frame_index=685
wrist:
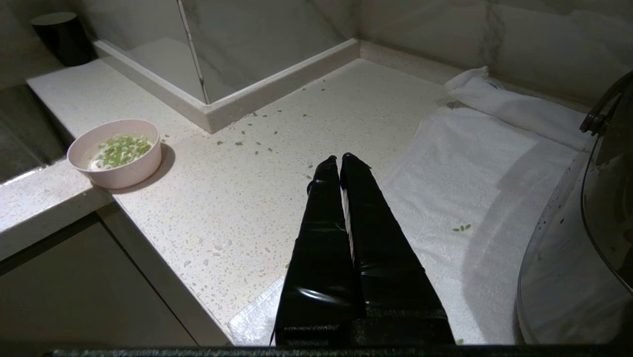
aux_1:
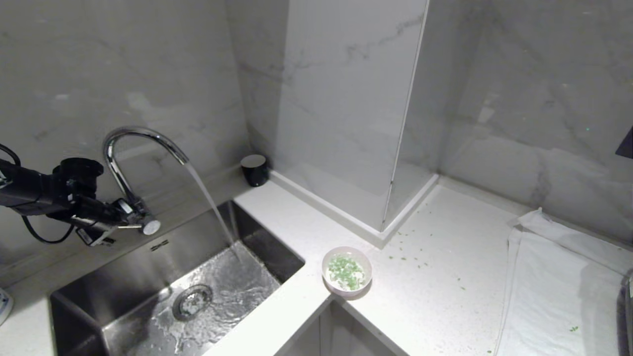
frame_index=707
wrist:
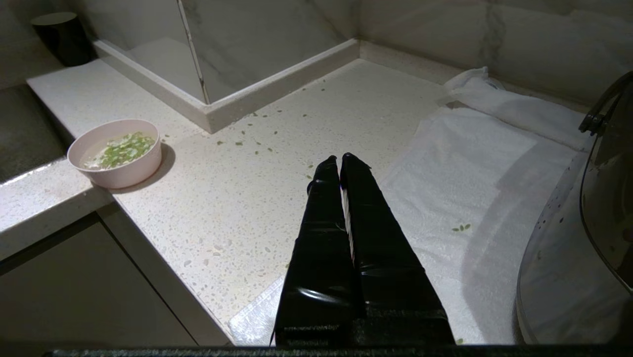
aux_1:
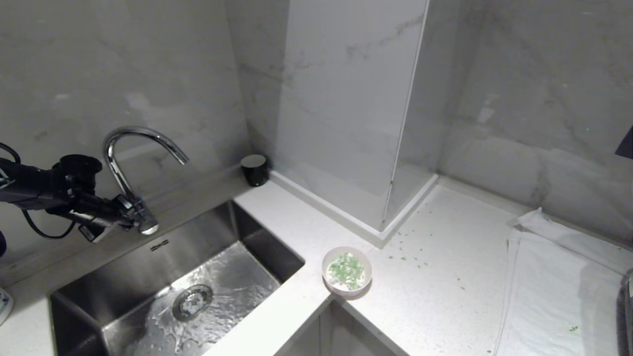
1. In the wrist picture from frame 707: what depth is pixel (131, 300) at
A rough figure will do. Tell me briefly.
640 mm, roughly.
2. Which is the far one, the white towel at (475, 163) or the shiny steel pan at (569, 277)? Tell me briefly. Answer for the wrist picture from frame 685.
The white towel is further away.
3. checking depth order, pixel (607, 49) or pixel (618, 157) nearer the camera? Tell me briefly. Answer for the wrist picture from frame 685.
Pixel (618, 157) is nearer the lens.
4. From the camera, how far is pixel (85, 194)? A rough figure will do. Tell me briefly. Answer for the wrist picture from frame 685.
I'd estimate 456 mm.
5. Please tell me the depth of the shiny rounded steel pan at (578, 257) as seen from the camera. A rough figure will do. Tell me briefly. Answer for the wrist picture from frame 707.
185 mm, roughly.
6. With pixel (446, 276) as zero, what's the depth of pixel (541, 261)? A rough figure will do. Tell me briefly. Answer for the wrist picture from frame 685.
Looks like -99 mm.
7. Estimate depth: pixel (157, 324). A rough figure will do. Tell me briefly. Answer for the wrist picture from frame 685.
727 mm.
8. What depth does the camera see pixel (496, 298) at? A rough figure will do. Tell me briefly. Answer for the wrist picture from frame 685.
The camera is 309 mm from pixel (496, 298).
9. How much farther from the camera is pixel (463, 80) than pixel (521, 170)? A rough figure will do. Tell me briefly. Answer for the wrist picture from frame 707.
Roughly 103 mm.
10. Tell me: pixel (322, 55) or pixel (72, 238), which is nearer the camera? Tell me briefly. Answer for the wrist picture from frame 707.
The closer one is pixel (72, 238).
